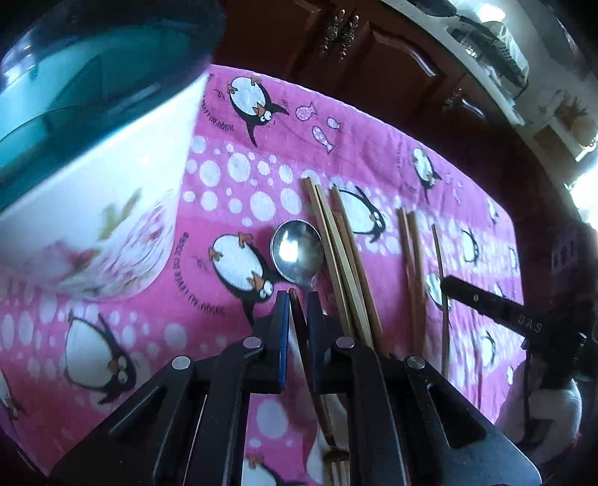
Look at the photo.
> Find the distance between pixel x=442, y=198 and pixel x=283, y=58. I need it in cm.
approx 54.0 cm
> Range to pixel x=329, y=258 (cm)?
Maybe 15.9 cm.
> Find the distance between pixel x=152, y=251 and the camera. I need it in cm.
It's 8.6 cm away.
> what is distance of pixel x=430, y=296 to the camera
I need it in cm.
I'd say 19.0 cm.
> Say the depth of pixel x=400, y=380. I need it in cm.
Pixel x=400, y=380 sits about 6.3 cm away.
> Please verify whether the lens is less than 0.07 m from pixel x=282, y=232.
No.
